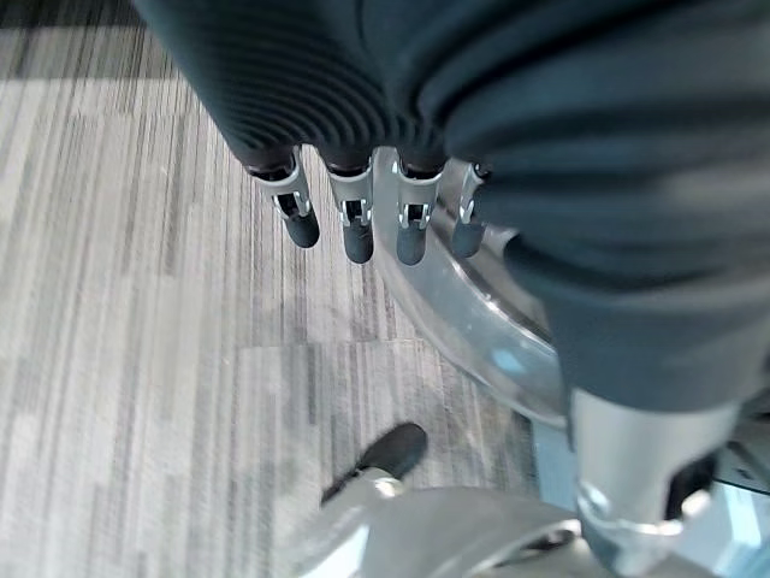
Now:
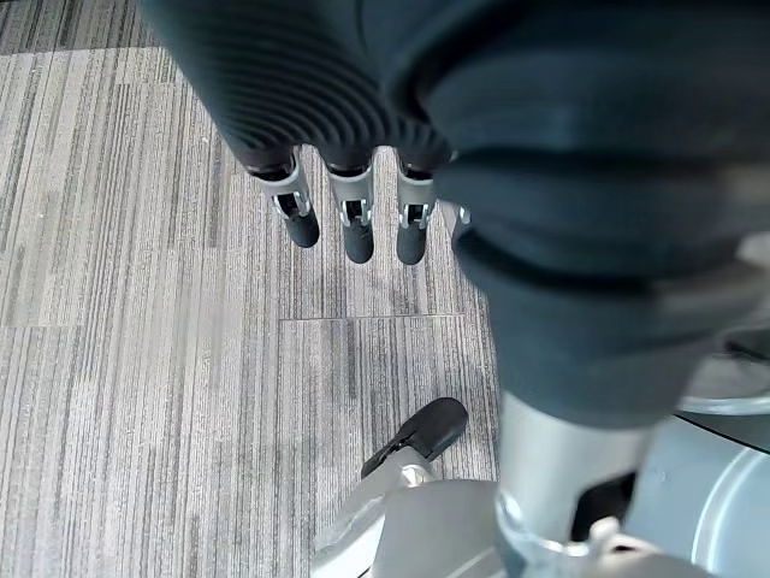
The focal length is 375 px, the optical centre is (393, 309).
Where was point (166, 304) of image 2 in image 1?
[118, 333]
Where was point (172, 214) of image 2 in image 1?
[127, 242]
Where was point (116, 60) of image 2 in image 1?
[72, 91]
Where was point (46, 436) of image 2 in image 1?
out of view
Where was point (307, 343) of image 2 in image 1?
[265, 371]
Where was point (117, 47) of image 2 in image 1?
[74, 77]
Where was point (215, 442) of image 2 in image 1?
[167, 475]
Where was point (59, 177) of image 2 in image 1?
[8, 206]
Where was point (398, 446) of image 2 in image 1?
[358, 472]
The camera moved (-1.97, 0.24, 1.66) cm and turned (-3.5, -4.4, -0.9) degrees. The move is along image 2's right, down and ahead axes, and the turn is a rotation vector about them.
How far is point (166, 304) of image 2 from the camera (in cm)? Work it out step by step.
Match in image 1: (118, 333)
Lens distortion: small
Without the rotation = (118, 333) rotated by (3.5, 4.4, 0.9) degrees = (160, 306)
Shift in x = 160 - 166 = -6 px, too small to triangulate
Depth by eye ~ 58.4 cm
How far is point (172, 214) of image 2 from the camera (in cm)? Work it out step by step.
Match in image 1: (127, 242)
Lens distortion: small
Without the rotation = (127, 242) rotated by (3.5, 4.4, 0.9) degrees = (166, 218)
Shift in x = 166 - 172 = -6 px, too small to triangulate
Depth by eye ~ 61.6 cm
